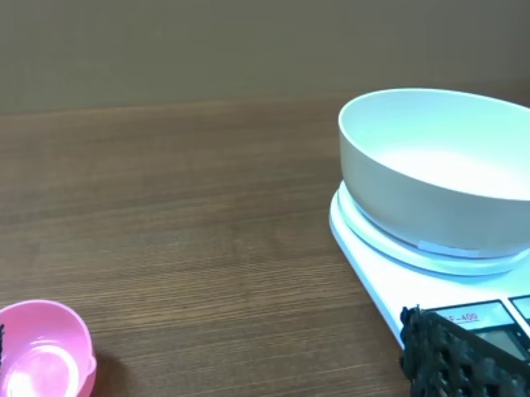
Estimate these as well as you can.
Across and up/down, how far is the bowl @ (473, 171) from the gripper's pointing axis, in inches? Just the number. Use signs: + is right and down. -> (8.6, 3.2)
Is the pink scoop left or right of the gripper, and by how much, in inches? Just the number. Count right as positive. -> -3.7
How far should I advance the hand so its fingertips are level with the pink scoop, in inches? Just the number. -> 3.8
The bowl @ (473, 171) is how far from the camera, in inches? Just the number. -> 14.0
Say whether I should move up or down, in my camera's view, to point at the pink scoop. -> down
